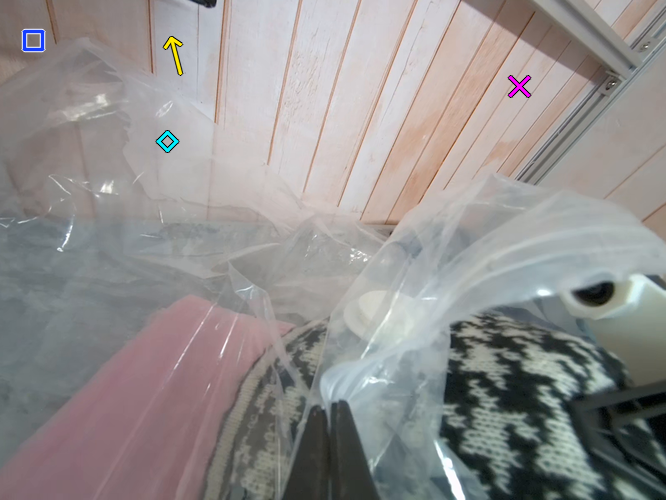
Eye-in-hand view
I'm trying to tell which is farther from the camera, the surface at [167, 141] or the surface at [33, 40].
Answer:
the surface at [167, 141]
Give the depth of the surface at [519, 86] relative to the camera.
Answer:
49.0 cm
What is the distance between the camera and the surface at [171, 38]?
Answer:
27.6 cm
